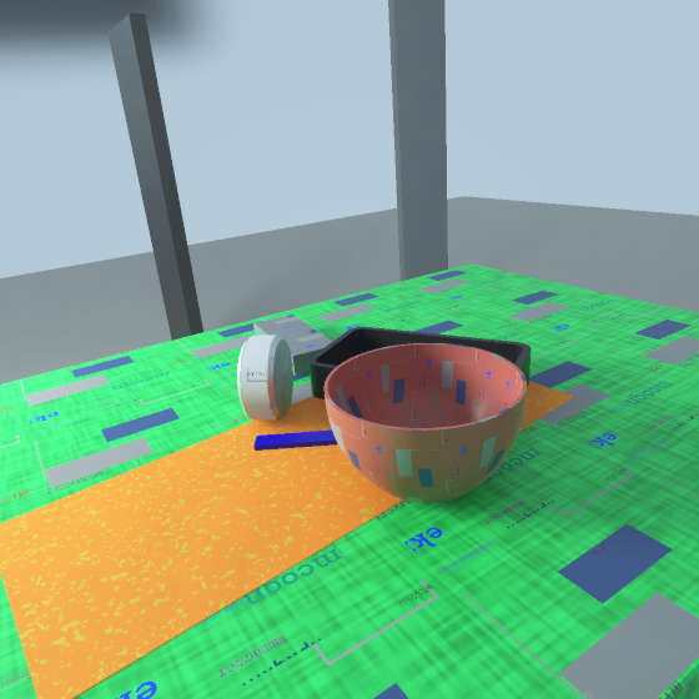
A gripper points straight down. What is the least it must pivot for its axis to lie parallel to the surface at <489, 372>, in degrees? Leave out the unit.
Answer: 5
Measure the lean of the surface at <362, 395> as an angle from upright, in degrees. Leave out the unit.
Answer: 15
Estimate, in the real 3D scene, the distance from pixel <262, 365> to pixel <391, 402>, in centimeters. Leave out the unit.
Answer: 12.5
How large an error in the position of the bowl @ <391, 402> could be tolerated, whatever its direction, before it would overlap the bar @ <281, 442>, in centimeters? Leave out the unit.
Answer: 2.7
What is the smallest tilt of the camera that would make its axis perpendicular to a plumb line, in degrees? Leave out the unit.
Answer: 22
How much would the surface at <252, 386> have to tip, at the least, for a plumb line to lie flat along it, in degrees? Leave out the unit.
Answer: 13
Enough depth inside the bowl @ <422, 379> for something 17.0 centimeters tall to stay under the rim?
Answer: no
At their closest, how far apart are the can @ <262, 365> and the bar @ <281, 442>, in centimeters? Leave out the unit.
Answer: 1.8
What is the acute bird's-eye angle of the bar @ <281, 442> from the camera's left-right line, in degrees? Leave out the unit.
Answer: 1
